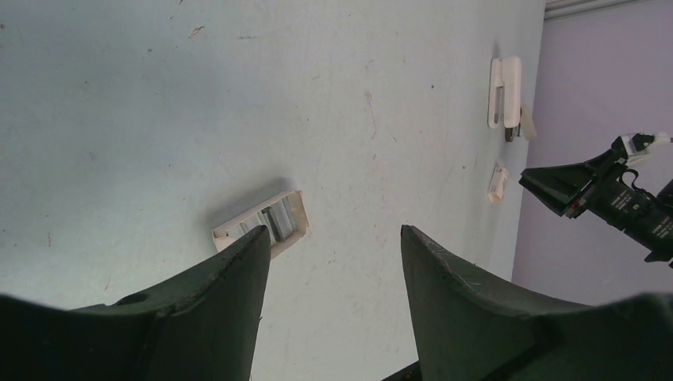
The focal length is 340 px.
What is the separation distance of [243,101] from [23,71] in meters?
0.095

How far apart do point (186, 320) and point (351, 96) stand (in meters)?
0.234

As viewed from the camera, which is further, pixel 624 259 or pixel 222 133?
pixel 624 259

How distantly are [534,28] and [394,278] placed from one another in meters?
0.661

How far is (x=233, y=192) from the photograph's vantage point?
0.652 ft

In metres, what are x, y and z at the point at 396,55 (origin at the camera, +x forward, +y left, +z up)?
(0.318, -0.054, 0.128)

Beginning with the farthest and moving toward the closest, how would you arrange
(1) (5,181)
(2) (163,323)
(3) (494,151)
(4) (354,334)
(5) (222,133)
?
(3) (494,151), (4) (354,334), (5) (222,133), (1) (5,181), (2) (163,323)

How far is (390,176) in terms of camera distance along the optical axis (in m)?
0.327

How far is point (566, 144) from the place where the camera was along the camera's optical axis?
75.0 cm

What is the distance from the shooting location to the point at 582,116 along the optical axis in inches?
28.97

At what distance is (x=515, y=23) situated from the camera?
0.600m

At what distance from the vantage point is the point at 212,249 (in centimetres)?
19.2

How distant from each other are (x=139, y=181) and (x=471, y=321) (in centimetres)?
15.4

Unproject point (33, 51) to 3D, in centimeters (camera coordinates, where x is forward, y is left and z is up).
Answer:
(12.8, 11.5, 5.3)

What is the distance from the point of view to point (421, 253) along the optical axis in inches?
4.39

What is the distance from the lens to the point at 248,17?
0.643 feet

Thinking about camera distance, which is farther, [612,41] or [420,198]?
[612,41]
